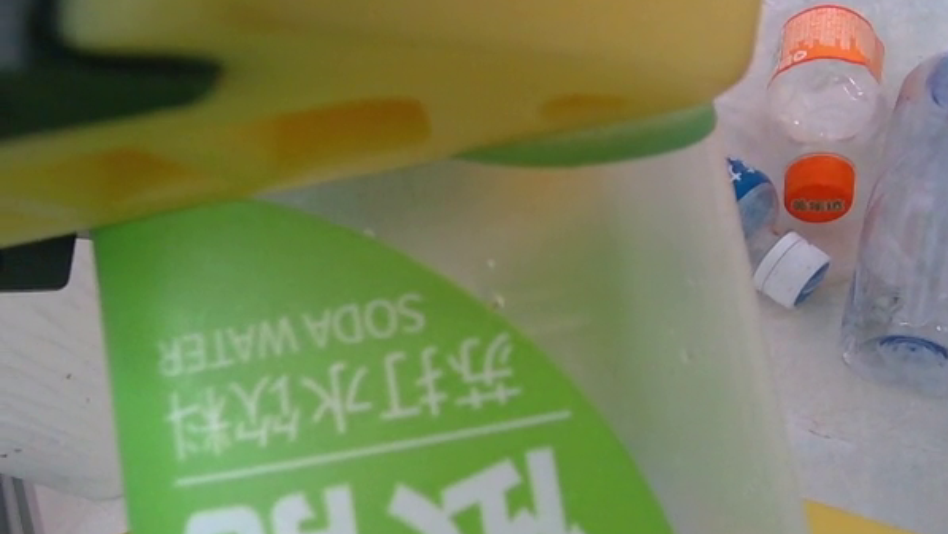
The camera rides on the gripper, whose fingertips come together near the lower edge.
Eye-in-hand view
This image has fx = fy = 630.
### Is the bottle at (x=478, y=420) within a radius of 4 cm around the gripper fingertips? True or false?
false

